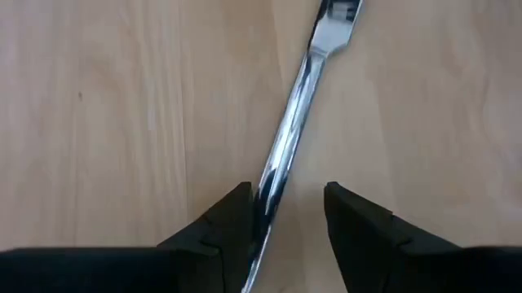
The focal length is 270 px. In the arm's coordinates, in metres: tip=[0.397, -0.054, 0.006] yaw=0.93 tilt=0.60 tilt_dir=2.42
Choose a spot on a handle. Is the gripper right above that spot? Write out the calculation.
Handle: pixel (277, 163)
Where the gripper would land: (285, 194)
Error right in the image ≈ -0.004 m
Error up in the image ≈ 0.014 m
Image right, in the arm's axes = (cos(yaw), sin(yaw)) = (cos(0.93), sin(0.93)) = (0.598, 0.802)
Image up, in the arm's axes = (-sin(yaw), cos(yaw)) = (-0.802, 0.598)
Move = error right × image right + error up × image up = -0.004 × (0.598, 0.802) + 0.014 × (-0.802, 0.598) = (-0.014, 0.005) m
Goal = tip + move = (0.397, -0.054) + (-0.014, 0.005) = (0.383, -0.049) m
Distance to move = √((-0.014)² + 0.005²) = 0.015 m
Lined up (within 0.02 m)? 0.015 < 0.02, so yes
